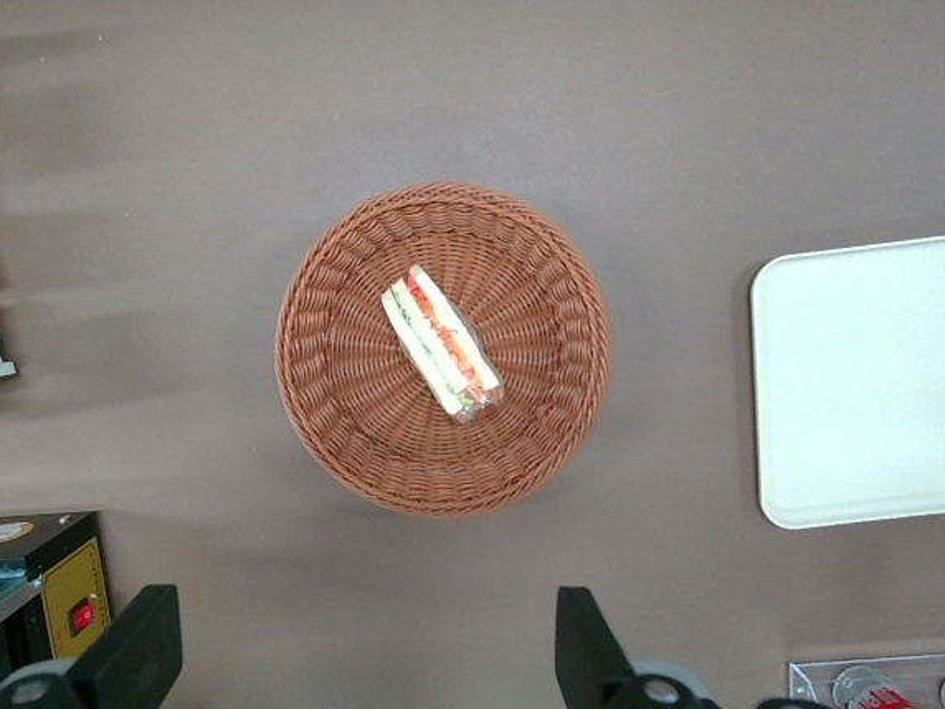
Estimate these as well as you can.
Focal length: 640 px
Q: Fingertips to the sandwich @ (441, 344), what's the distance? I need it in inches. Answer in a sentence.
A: The gap between the jaw tips and the sandwich @ (441, 344) is about 14.5 inches.
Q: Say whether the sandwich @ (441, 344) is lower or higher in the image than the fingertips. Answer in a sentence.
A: The sandwich @ (441, 344) is higher in the image.
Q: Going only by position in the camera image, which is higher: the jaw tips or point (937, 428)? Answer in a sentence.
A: Point (937, 428) is higher in the camera image.
